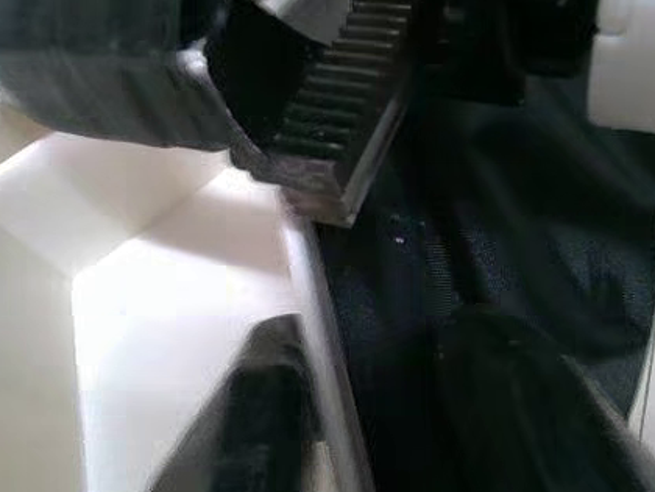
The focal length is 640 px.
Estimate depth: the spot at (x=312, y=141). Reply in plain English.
The camera is 0.083 m from the spot at (x=312, y=141).
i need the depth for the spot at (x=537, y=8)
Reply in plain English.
It's roughly 0.086 m from the lens.
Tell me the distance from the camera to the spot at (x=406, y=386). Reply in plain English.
0.105 m.
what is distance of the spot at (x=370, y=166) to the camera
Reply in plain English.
About 0.089 m from the camera.
